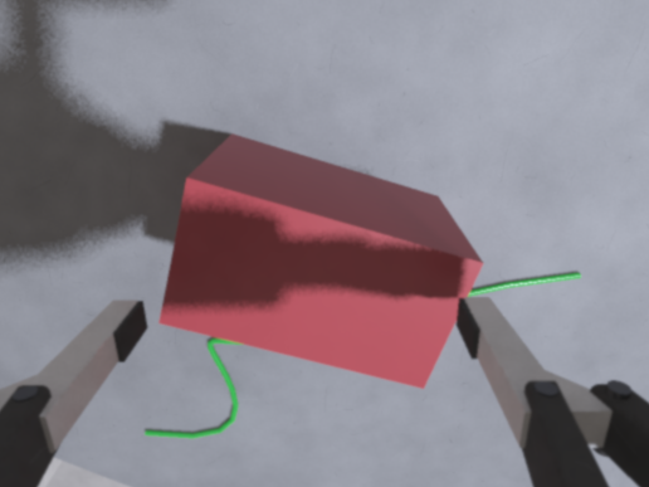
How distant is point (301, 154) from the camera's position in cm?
21.2

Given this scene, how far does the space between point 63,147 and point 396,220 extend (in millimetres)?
150

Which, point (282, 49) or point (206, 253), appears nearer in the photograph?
point (206, 253)

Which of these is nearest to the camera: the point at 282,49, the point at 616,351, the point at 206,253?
the point at 206,253

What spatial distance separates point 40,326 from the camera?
0.249m

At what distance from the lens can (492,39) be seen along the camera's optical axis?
0.192 metres

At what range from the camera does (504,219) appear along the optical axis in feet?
0.729

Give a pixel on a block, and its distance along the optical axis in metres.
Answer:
(317, 262), 0.153 metres

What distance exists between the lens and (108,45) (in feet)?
0.641

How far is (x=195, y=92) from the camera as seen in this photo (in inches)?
7.95

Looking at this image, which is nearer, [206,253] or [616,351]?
[206,253]

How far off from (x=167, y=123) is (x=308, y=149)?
6.1 centimetres

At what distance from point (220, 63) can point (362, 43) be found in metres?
0.059

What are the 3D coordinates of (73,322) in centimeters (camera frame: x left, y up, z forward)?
(12.8, -4.0, 24.7)

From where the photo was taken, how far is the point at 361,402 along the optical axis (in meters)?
0.266

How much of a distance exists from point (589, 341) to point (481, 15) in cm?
17.2

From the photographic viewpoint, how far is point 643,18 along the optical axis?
188 millimetres

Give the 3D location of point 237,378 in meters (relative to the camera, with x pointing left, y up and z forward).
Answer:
(0.047, -0.073, 0.260)
